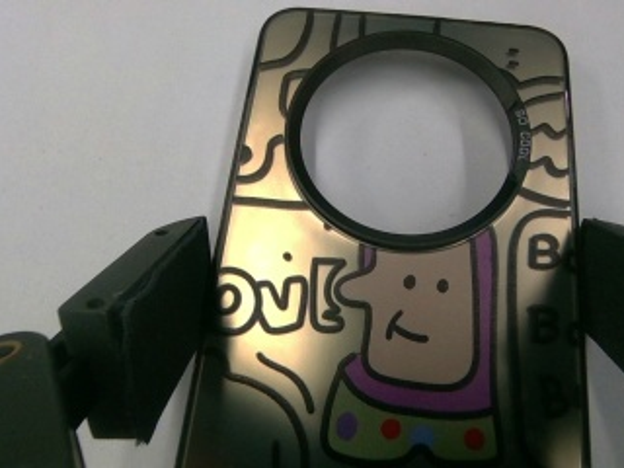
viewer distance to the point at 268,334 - 9 cm
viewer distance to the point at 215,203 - 11 cm
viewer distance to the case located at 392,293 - 9 cm
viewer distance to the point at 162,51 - 12 cm
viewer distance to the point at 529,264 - 9 cm
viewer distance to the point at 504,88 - 10 cm
